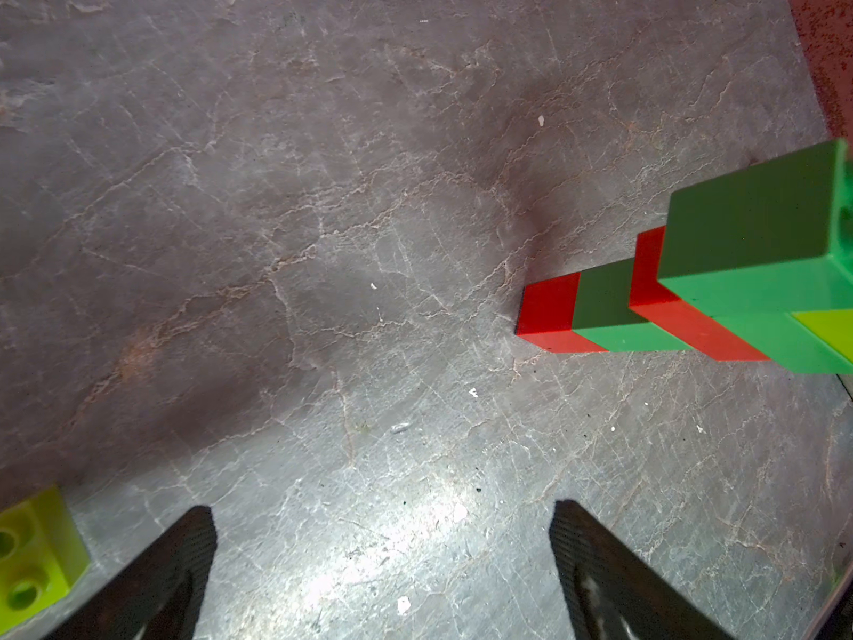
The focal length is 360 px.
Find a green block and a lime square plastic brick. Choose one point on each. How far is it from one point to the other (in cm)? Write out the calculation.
Green block: pixel (773, 232), depth ≈ 9.4 cm
Lime square plastic brick: pixel (5, 567), depth ≈ 11.0 cm
Gap across the image ≈ 23.7 cm
Depth gap = 11.0 - 9.4 = 1.6 cm
Distance = √(gap across the image² + depth gap²) = √(23.7² + 1.6²) = 23.8 cm
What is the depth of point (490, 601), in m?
0.192
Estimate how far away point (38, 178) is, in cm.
14.1
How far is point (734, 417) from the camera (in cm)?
29.2
